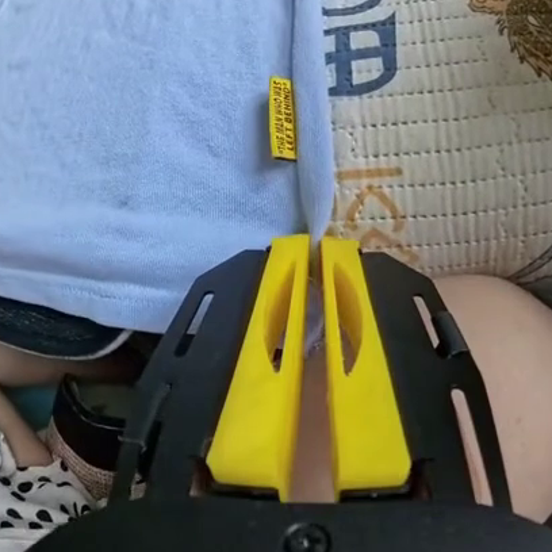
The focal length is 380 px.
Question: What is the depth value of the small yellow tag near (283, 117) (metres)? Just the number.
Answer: 0.160

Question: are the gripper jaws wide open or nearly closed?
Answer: nearly closed

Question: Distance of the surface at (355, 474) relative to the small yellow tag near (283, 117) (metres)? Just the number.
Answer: 0.144

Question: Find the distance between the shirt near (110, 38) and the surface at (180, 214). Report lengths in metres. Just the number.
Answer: 0.133

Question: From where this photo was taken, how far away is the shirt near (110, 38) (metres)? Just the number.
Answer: 0.198

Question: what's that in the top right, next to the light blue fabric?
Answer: It's a cream quilted cover with printed designs on it.

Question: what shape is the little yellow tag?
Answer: It's a narrow rectangle.

